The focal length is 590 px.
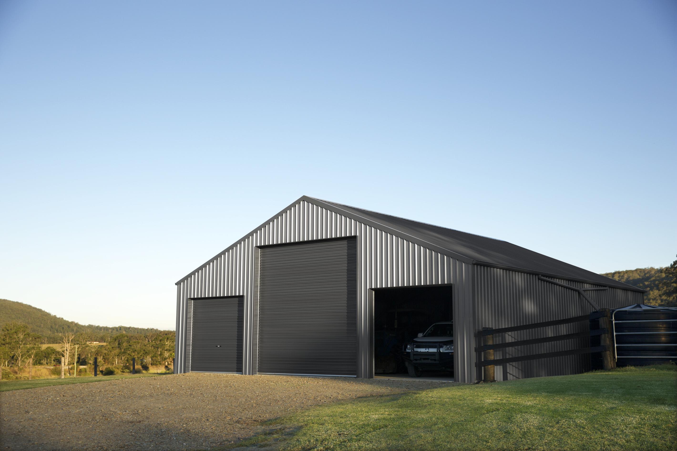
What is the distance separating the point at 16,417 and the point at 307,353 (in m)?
10.4

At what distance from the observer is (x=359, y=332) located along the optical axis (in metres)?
18.2

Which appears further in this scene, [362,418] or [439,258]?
[439,258]

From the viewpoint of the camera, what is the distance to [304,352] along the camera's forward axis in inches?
780

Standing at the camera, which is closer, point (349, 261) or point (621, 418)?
point (621, 418)

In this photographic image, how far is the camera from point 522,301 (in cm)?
1888

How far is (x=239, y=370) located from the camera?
21312 millimetres

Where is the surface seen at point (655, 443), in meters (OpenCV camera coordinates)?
(3.28, 2.27, 6.16)

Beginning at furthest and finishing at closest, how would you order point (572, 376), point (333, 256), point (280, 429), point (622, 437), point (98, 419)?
point (333, 256), point (572, 376), point (98, 419), point (280, 429), point (622, 437)

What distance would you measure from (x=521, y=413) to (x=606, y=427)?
1.25m

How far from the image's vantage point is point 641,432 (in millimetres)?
6555

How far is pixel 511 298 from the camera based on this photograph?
1820cm

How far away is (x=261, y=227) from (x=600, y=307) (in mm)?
14452

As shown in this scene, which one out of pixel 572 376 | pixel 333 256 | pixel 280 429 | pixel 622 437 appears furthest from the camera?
pixel 333 256

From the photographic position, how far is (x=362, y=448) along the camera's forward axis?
22.8ft

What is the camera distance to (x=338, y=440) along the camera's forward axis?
7422mm

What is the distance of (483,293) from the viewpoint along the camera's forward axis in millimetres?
16625

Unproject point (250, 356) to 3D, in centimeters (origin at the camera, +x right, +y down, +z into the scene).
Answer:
(-306, 458, 2078)

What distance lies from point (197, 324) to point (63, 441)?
1468cm

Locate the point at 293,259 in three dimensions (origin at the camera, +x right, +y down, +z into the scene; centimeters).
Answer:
(-157, 119, 2059)

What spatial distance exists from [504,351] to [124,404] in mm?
10547

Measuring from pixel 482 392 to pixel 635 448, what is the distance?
178 inches

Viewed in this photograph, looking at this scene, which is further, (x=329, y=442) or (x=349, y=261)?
(x=349, y=261)
